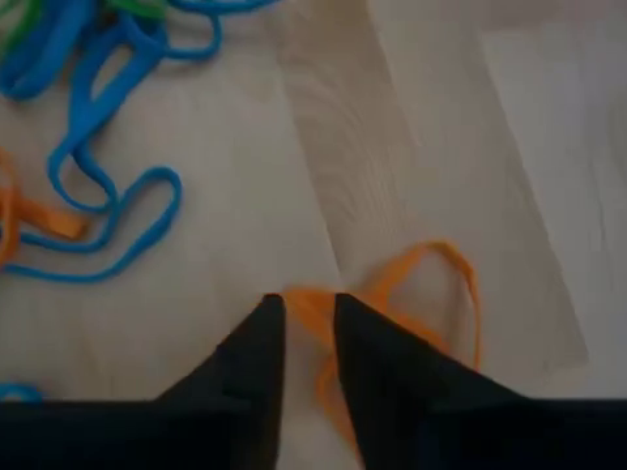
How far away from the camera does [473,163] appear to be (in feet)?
0.561

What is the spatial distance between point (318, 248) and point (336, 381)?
0.150 ft

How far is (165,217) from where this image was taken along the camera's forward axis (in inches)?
5.35

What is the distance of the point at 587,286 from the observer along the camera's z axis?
0.175 m

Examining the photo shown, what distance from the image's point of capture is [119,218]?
0.442 ft

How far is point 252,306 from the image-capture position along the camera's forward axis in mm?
141

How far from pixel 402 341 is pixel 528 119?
0.140 meters

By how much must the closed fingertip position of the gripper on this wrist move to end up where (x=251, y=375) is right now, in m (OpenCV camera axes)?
(-0.009, 0.001, -0.046)

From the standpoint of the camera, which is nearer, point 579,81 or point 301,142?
point 301,142

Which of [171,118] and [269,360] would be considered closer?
[269,360]

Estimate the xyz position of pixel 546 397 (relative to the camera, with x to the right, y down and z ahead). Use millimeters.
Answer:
(85, 60, 162)

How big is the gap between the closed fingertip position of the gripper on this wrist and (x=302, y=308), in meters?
0.036

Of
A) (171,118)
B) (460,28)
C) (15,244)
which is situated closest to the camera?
(15,244)

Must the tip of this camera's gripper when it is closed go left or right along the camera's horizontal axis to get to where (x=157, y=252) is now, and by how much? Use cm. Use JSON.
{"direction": "left", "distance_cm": 5.2}

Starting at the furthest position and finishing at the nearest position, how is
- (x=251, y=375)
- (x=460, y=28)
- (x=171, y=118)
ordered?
(x=460, y=28)
(x=171, y=118)
(x=251, y=375)

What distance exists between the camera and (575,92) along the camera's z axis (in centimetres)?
18.9

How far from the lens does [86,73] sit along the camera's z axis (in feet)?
0.447

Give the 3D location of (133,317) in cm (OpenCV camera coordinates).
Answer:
(-5.8, 2.7, 13.1)

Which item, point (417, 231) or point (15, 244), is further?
point (417, 231)

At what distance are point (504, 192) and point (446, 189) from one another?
2.5 centimetres

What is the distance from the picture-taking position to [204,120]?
0.147 metres

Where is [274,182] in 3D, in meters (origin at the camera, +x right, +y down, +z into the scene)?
(-0.014, -0.019, 0.150)

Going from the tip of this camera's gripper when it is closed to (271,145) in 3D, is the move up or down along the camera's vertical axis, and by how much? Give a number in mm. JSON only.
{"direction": "up", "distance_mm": 52}

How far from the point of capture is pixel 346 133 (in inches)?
6.28

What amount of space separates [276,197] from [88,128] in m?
0.066

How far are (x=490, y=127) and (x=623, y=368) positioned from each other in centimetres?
10.7
